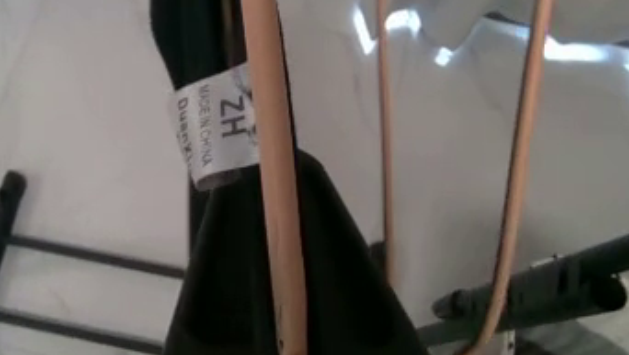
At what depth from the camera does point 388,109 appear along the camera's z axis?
1.28 m

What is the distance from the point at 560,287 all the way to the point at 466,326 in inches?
7.18

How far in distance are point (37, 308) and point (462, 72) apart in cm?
98.8

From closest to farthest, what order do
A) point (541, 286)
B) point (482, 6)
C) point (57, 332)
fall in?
point (541, 286), point (57, 332), point (482, 6)

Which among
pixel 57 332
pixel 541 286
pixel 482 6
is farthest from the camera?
pixel 482 6

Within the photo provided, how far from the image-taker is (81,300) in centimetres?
106.2

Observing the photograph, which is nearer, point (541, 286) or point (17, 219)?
point (541, 286)

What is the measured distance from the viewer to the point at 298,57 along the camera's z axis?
4.226 ft

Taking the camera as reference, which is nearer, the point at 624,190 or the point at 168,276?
the point at 168,276

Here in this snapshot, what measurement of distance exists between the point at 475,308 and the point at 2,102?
1.01m

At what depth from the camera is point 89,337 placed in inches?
40.93

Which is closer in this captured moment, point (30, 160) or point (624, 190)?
point (30, 160)

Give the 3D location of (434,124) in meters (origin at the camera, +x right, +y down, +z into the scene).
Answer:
(0.240, -0.110, 1.287)

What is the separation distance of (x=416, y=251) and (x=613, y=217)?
1.347ft

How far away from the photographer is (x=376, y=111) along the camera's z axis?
4.188ft

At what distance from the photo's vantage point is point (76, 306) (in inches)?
41.61

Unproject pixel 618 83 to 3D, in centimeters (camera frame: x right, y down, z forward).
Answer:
(63.6, -20.0, 138.1)

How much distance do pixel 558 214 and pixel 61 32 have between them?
109.8cm

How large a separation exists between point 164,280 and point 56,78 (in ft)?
1.62

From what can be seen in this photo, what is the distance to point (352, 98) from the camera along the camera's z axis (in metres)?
1.28

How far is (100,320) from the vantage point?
1057mm

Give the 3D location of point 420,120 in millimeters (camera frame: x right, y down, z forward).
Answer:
(210, -118, 1285)

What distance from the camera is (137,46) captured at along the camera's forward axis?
124.1 centimetres
